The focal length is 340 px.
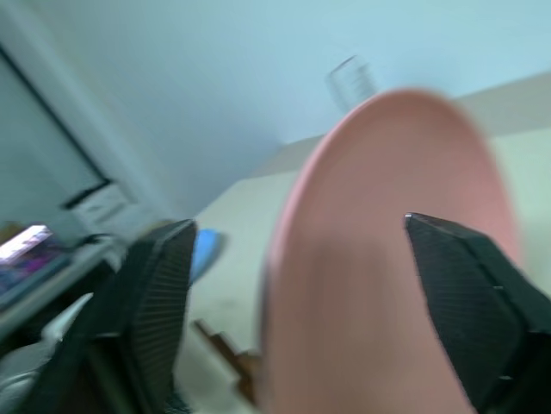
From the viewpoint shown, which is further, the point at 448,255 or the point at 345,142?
the point at 345,142

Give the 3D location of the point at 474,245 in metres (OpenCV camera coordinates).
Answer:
(0.044, 0.008, 0.073)

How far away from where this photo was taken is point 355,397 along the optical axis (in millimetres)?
99

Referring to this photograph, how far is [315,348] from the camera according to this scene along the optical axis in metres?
0.096

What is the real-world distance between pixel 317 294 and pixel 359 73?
72.4 centimetres

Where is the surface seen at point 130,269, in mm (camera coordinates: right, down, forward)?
(-28, 13, 69)

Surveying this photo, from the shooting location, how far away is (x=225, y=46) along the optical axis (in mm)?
910

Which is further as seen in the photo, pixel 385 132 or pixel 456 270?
pixel 385 132

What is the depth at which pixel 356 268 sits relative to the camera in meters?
0.103

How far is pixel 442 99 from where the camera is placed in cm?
16.3

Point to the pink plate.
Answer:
(380, 258)

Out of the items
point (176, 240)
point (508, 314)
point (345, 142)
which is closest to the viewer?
point (508, 314)

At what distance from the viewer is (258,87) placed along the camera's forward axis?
0.938m

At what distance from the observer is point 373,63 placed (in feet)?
2.358

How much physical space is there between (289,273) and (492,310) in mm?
48

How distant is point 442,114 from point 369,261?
0.293ft

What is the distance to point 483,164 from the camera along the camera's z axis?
18.9 cm
